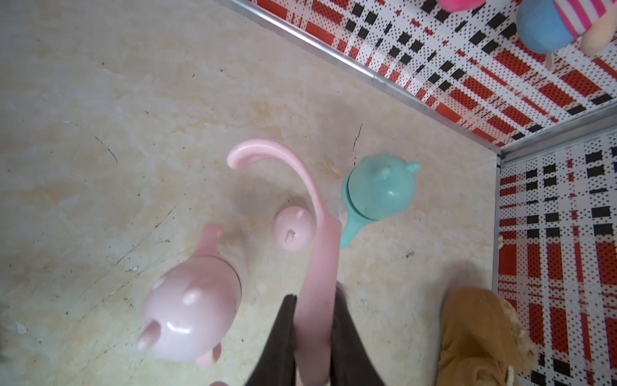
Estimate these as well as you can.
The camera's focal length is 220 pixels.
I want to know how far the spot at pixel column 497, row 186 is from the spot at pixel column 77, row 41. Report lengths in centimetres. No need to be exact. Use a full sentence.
Taking depth into account, the spot at pixel column 497, row 186 and the spot at pixel column 77, row 41 are 89 cm apart.
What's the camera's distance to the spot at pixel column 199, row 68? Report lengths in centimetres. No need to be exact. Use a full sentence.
Looking through the camera, the spot at pixel column 199, row 68 is about 39 cm away.
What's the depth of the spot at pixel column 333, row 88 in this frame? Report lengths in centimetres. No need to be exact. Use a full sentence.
The distance between the lens and the spot at pixel column 333, row 88 is 47 cm.
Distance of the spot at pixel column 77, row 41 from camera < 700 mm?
yep
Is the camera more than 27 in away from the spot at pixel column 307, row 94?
nope
